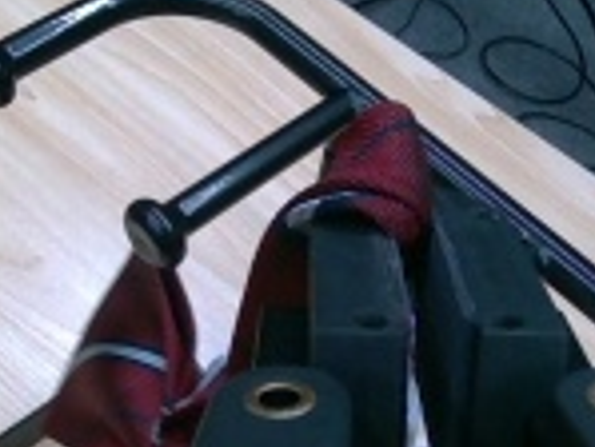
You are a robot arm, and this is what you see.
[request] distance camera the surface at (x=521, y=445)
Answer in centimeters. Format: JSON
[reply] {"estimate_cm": 7.7}
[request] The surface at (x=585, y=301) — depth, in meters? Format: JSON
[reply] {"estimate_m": 0.144}
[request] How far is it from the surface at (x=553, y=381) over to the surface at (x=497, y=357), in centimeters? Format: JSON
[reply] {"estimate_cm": 0.5}
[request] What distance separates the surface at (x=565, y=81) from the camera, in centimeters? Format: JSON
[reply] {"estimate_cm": 150.5}
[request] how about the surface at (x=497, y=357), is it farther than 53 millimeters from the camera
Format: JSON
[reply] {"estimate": true}
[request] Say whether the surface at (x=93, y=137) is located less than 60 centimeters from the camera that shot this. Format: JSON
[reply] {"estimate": true}
